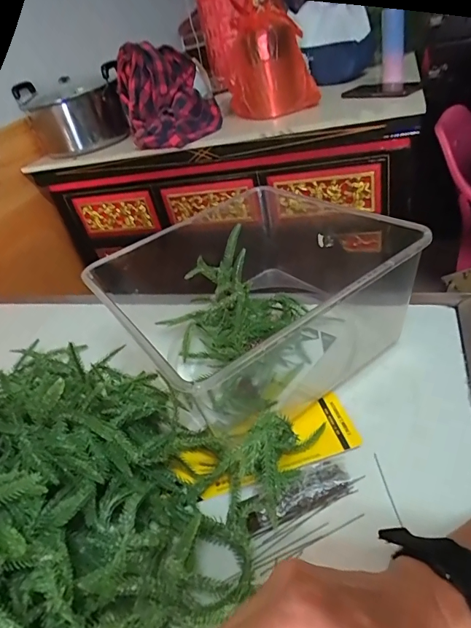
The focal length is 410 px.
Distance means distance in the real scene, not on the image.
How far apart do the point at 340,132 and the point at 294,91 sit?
185 millimetres

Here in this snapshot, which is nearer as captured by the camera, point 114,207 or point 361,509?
point 361,509

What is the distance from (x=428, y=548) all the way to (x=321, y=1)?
1.140 meters

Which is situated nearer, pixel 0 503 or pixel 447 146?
pixel 0 503

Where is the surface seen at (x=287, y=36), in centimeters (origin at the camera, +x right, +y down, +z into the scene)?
(10.4, -55.2, 82.0)

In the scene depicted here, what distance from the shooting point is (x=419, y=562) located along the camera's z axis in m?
0.240

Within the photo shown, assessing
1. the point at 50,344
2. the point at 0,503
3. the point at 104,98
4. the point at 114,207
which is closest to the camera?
the point at 0,503

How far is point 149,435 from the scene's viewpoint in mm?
430

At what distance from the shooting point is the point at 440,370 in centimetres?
45.8

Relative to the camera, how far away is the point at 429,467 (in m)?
0.380

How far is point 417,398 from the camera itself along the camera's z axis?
0.436 meters

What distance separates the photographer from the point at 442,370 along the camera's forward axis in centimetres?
45.6

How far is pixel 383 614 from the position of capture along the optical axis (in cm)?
20.3

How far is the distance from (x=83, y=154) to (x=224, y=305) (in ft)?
2.508

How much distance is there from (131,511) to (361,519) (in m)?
0.193

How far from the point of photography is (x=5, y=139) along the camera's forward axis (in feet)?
3.414

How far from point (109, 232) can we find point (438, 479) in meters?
1.059

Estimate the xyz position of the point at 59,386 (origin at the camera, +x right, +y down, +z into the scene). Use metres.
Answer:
(-0.157, 0.065, 0.367)

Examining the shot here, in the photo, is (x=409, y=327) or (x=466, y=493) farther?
(x=409, y=327)

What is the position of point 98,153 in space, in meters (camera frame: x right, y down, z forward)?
(-0.354, -0.417, 1.069)

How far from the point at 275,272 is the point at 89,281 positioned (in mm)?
283

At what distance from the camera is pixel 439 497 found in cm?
35.4

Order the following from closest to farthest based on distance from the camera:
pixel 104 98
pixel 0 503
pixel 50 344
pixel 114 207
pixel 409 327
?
pixel 0 503 → pixel 409 327 → pixel 50 344 → pixel 104 98 → pixel 114 207
